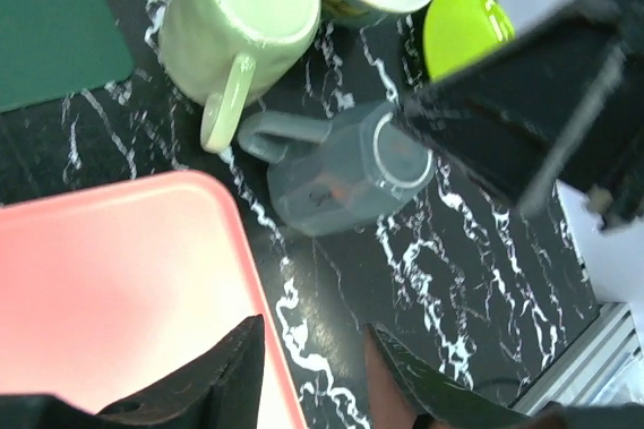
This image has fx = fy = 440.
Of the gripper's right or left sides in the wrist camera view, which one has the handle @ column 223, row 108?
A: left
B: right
A: left
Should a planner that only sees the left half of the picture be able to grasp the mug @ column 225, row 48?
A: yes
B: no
A: yes
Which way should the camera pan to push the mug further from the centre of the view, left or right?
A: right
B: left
A: right
